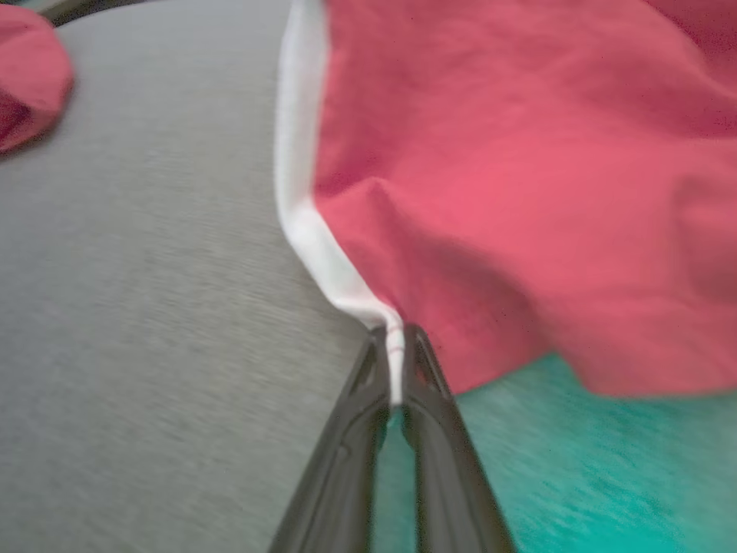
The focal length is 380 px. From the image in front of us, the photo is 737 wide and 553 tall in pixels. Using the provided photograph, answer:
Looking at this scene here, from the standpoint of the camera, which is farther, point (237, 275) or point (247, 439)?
point (237, 275)

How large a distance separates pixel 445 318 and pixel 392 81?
10.4cm

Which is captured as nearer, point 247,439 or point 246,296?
point 247,439

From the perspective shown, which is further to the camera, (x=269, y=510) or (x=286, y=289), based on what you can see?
(x=286, y=289)

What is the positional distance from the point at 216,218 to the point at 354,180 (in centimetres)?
5.4

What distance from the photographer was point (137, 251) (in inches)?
5.72

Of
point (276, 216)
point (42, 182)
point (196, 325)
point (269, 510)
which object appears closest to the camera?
point (269, 510)

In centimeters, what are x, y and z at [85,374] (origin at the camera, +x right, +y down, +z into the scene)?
(-8.9, 3.1, 12.0)

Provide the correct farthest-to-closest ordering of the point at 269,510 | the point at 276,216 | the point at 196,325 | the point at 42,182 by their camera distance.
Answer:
the point at 42,182, the point at 276,216, the point at 196,325, the point at 269,510

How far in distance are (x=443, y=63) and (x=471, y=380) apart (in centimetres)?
13.1

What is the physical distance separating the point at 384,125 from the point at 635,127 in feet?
0.291

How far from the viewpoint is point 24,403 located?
0.393ft

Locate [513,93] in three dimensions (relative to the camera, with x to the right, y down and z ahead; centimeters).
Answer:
(5.6, -7.0, 14.7)

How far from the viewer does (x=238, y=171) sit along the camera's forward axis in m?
0.162

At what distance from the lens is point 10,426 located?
11.7 centimetres

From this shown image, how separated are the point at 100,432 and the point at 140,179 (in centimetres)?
11.0

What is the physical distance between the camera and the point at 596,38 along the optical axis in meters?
0.143

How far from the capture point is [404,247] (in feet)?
0.377

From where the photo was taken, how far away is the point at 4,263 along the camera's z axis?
6.26 inches

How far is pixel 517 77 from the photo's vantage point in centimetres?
15.0

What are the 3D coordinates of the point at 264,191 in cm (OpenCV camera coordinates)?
(-4.0, -3.2, 15.1)

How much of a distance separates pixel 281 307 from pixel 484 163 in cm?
8.6

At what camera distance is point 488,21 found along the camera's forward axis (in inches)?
6.45
